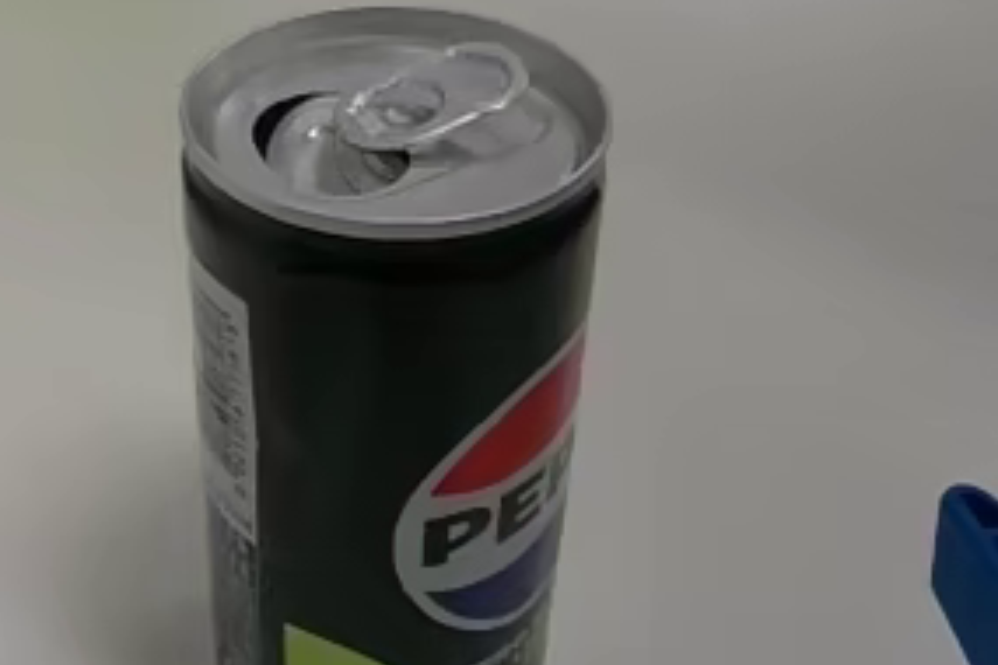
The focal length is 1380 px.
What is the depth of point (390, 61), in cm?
17.9
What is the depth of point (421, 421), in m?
0.160
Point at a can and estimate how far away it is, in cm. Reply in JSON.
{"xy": [393, 393], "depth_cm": 15.8}
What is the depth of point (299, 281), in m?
0.152
